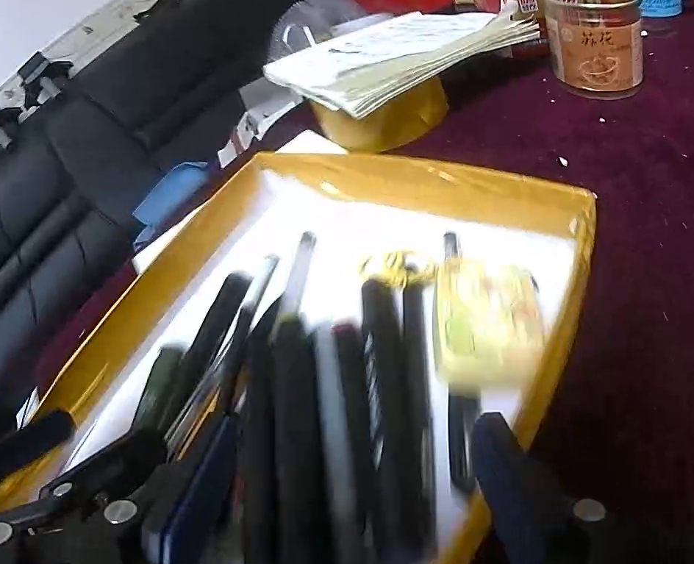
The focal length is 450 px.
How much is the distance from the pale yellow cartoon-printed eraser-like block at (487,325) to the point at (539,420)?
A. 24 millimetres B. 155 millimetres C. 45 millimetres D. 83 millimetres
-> C
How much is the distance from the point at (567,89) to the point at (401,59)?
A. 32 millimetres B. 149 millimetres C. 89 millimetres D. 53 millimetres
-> B
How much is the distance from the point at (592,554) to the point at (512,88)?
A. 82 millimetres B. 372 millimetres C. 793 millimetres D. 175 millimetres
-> B
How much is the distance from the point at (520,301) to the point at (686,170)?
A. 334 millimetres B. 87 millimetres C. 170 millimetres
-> C
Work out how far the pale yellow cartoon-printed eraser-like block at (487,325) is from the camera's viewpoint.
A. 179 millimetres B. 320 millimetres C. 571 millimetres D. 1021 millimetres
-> A
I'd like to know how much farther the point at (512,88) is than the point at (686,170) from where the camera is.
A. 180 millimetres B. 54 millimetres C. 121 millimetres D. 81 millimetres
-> C
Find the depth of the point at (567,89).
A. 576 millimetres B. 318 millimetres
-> B
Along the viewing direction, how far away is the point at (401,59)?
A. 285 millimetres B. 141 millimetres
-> A
